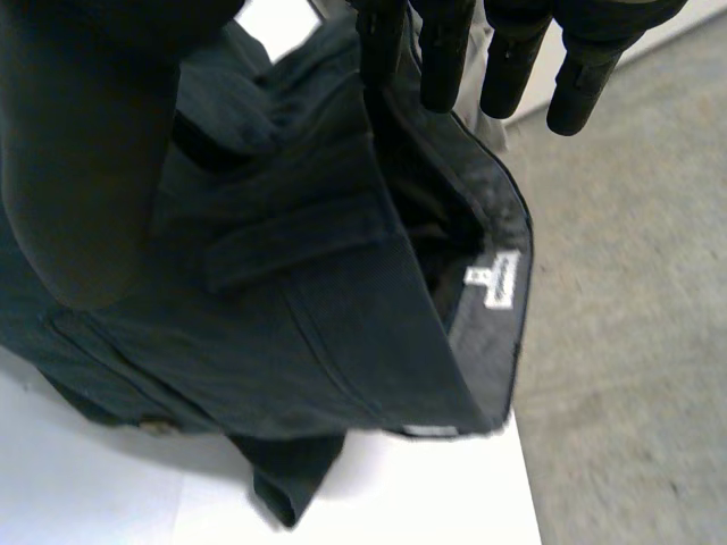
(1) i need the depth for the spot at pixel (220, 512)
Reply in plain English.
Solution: It's roughly 22.0cm from the lens.
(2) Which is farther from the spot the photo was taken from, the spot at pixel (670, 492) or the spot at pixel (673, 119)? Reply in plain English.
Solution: The farther one is the spot at pixel (673, 119).
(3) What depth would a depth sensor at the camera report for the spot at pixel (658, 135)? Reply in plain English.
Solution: Around 73.5cm.
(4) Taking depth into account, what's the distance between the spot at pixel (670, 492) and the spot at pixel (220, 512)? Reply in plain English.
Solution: Around 55.5cm.
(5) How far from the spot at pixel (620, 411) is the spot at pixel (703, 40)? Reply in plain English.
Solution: Around 65.3cm.
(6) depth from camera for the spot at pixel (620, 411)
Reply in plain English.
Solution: Looks like 59.4cm.
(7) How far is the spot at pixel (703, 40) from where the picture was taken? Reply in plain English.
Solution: The spot at pixel (703, 40) sits about 76.1cm away.
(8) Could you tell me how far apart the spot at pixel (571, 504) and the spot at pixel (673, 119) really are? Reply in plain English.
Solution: roughly 62.3cm
